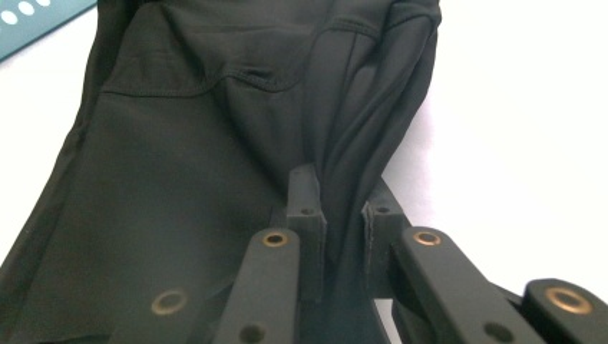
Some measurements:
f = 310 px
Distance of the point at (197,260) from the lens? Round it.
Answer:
13 cm.
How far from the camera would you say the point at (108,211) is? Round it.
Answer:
16 cm.
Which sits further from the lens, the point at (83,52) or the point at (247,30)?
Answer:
The point at (83,52).
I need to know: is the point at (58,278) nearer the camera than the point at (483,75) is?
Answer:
Yes.
